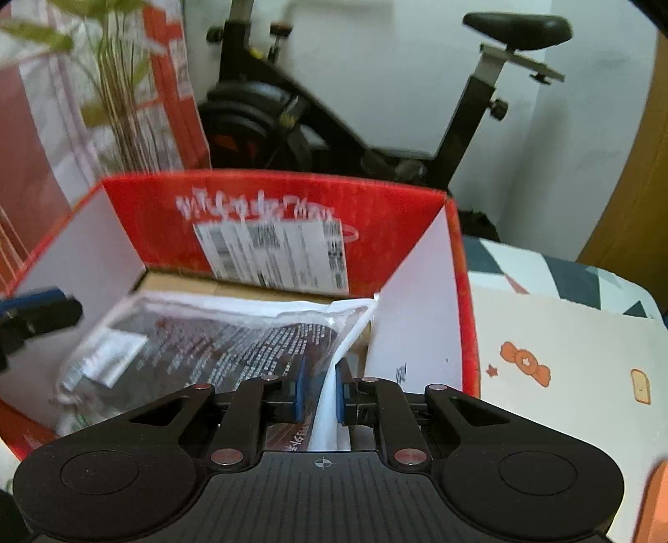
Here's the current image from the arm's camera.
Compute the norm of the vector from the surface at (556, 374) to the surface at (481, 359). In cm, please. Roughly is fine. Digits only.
9

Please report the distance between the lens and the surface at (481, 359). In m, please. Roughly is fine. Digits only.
0.25

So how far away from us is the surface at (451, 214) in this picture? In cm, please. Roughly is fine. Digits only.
18

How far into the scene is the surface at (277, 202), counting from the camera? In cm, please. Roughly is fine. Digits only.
22

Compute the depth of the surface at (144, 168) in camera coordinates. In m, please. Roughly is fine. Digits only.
0.54

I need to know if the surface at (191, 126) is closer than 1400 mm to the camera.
Yes

